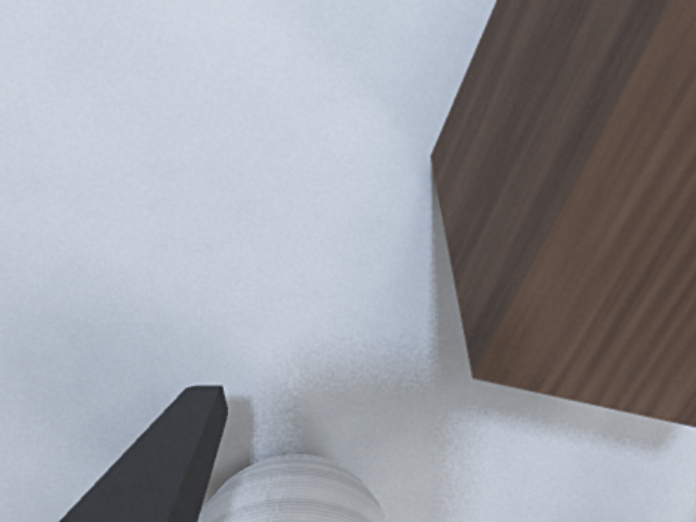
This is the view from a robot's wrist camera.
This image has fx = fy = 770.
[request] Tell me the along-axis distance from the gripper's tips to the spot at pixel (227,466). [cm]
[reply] 2.1 centimetres
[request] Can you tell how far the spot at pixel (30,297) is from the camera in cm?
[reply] 13.6 centimetres
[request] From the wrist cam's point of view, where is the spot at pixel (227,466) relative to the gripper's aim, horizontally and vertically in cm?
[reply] left 5.9 centimetres and down 4.5 centimetres
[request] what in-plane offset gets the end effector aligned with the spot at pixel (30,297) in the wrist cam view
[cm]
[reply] left 8.6 centimetres and up 0.3 centimetres
